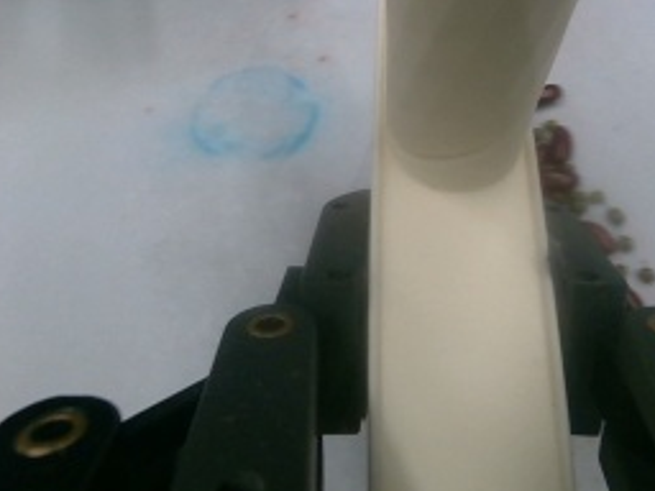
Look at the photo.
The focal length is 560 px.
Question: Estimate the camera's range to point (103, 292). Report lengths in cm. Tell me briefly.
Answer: From the viewpoint of this photo, point (103, 292) is 19.0 cm away.

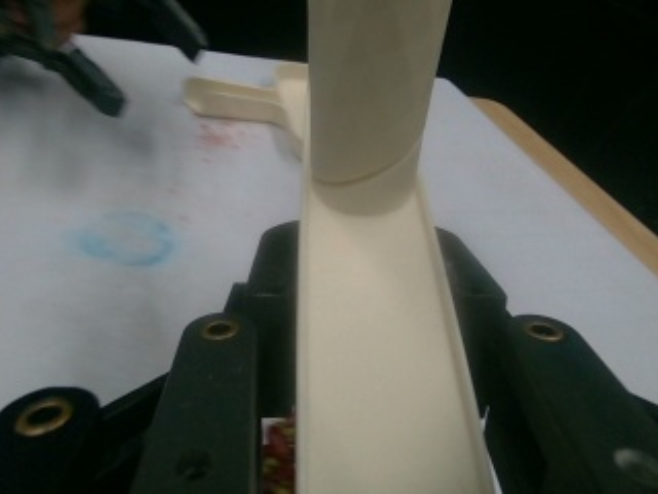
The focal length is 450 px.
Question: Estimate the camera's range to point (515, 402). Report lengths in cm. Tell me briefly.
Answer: From the viewpoint of this photo, point (515, 402) is 6.6 cm away.

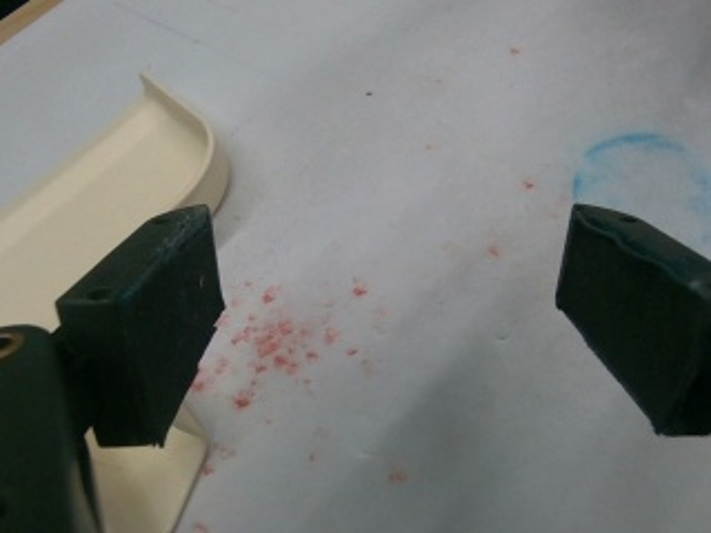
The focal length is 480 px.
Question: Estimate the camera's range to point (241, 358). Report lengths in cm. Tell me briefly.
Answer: From the viewpoint of this photo, point (241, 358) is 16.0 cm away.

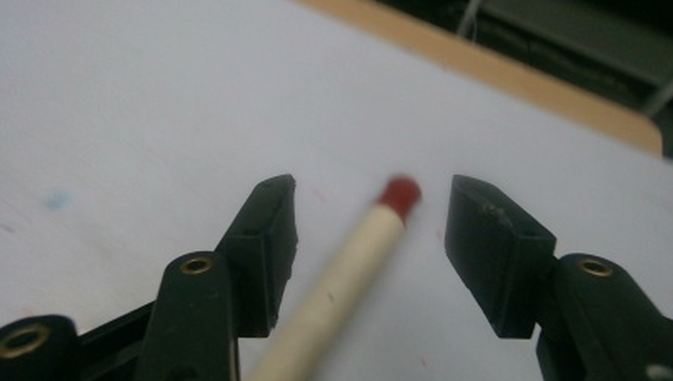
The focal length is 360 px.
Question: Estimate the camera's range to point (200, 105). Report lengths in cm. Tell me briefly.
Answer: From the viewpoint of this photo, point (200, 105) is 26.3 cm away.

